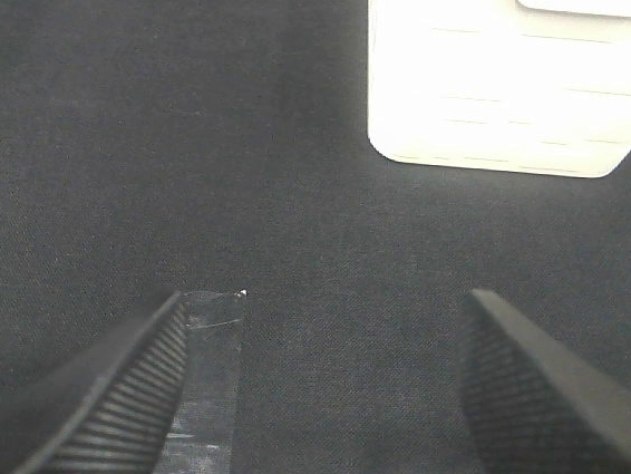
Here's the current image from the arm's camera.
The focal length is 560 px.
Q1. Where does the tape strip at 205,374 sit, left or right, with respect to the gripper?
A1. left

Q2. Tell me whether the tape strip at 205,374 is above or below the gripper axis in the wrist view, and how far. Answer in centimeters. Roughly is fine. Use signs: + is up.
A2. -17

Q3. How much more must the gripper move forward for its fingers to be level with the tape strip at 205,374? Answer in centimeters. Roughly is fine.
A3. 20

